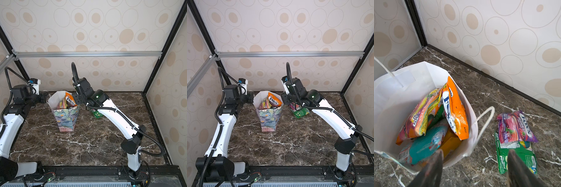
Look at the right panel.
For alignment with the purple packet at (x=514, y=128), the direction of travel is right.
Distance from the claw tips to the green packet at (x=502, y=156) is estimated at 347 millimetres.
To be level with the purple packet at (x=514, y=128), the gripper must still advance 255 millimetres.
